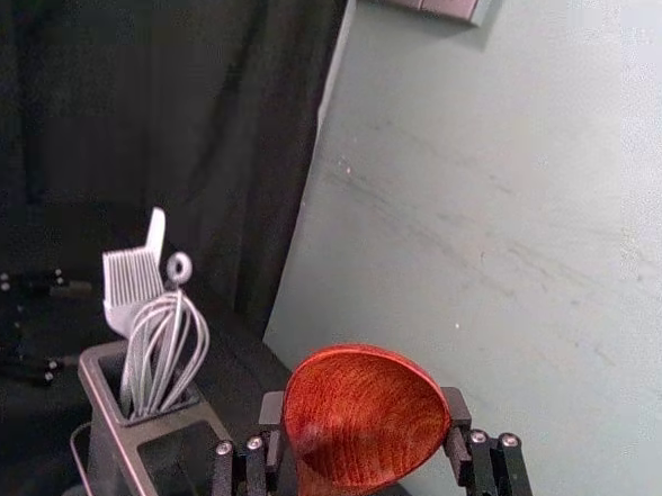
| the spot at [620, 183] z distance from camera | 557 mm |
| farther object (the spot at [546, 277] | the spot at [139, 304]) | The spot at [546, 277] |
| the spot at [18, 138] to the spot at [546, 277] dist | 812 mm |
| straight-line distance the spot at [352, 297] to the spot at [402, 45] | 472 mm |
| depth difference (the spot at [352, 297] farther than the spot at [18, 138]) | 226 mm |
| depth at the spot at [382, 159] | 801 mm |
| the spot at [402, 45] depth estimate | 742 mm |
